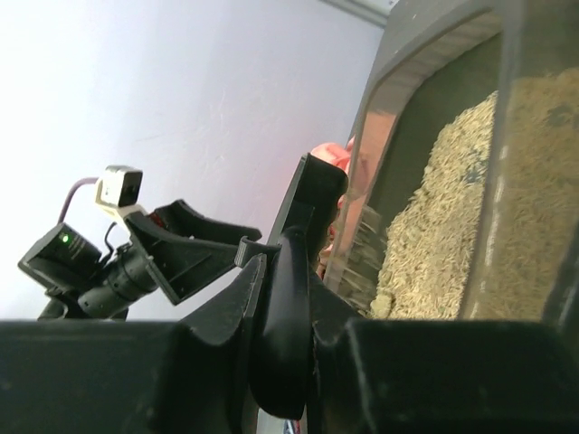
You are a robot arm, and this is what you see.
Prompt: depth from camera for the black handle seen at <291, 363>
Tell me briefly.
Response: It's 7.5 cm away.

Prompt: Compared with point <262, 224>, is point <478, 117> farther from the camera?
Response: no

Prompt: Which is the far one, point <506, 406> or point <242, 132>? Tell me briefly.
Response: I think point <242, 132>.

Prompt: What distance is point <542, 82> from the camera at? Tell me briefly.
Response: Its depth is about 15.8 cm.

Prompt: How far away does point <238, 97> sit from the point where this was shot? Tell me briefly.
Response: 81.1 cm or so.

